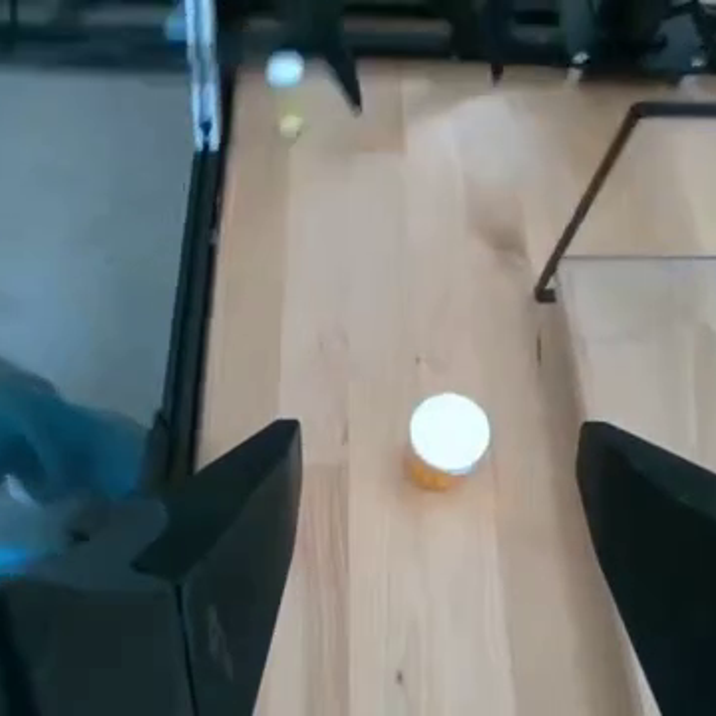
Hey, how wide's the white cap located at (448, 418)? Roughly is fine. 4 cm
